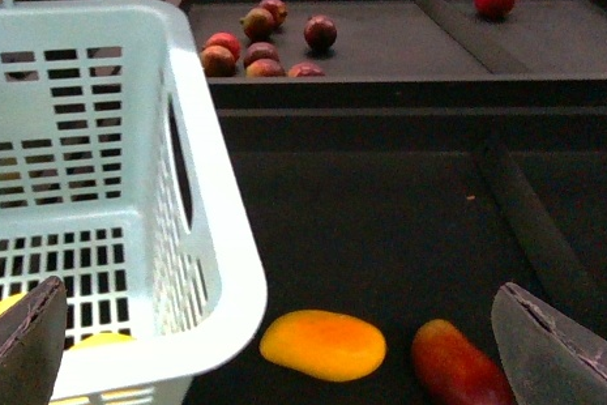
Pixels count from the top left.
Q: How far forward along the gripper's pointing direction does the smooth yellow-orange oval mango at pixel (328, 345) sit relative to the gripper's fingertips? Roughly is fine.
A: 26cm
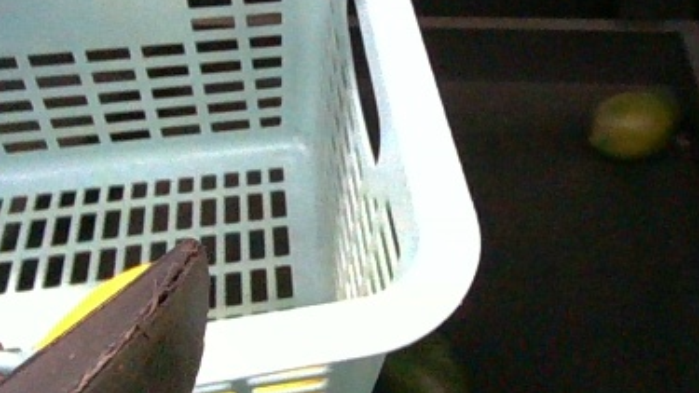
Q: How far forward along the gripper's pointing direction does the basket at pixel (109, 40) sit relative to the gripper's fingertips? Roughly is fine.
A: 30cm
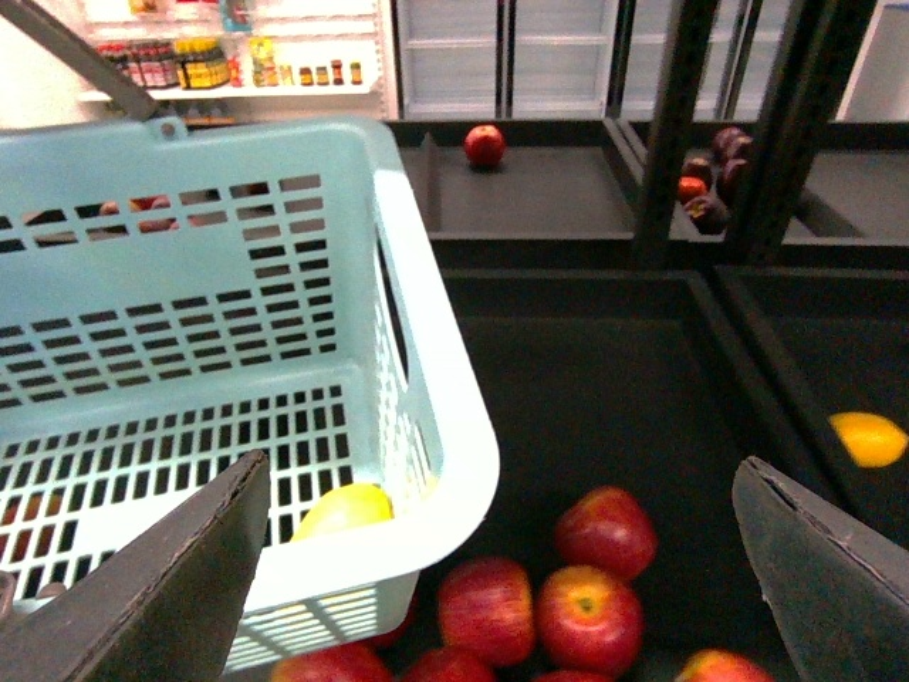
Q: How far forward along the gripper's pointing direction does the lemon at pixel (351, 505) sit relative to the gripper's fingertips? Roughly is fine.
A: 18cm
